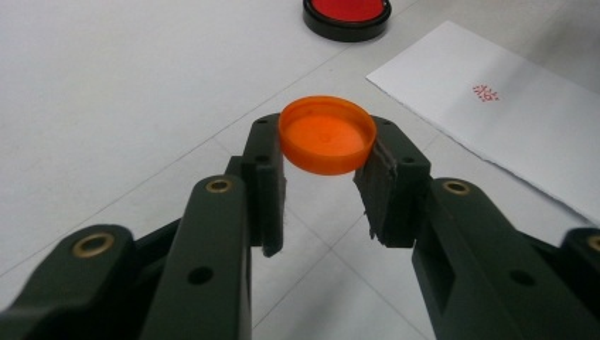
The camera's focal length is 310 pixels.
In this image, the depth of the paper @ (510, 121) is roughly 193mm.
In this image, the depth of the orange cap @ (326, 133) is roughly 80mm.
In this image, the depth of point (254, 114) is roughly 189mm.
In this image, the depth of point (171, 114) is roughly 186mm.
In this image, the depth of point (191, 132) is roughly 179mm.
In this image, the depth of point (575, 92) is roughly 209mm.
